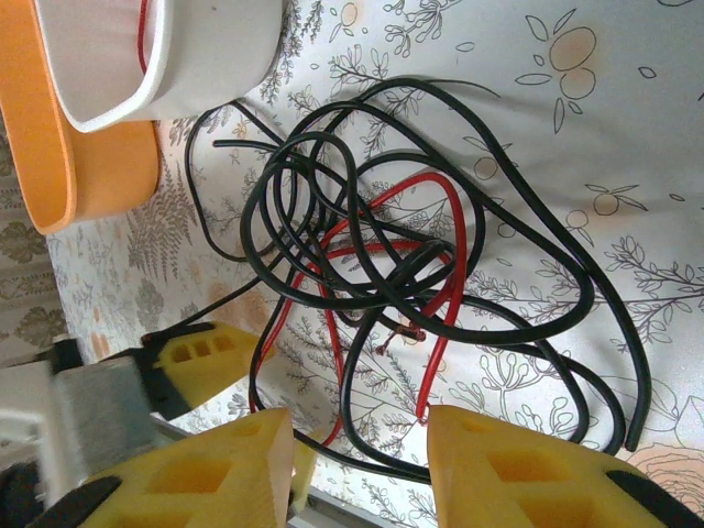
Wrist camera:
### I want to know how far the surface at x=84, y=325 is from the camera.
about 58 centimetres

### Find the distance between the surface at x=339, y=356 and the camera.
about 22 centimetres

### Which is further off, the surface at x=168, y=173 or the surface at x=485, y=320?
the surface at x=168, y=173

